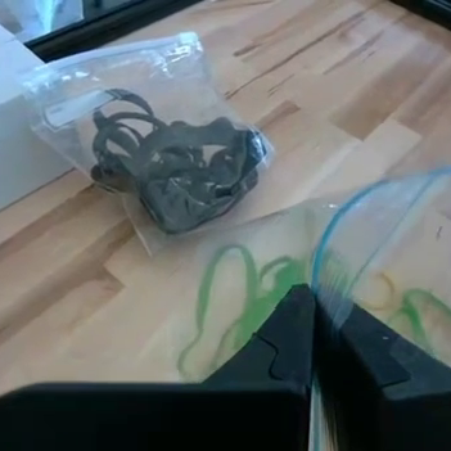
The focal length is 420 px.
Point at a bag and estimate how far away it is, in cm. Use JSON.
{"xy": [134, 114], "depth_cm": 29.6}
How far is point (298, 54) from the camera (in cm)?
46.4
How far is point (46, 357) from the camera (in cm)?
24.7
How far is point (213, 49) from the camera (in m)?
0.448
